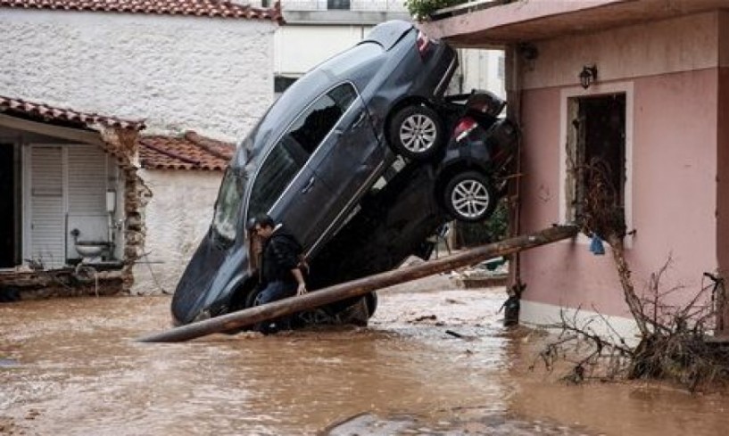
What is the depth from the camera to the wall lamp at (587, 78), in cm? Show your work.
Edges: (585, 65), (585, 89)
True span parallel to the image plane ≈ 26.0 cm
Span in pixels = 89 - 65 = 24 px
Focal length ≈ 1280 px
Depth = focal length * true span / span in pixels = 1280 * 26.0 / 24 = 1386.7 cm
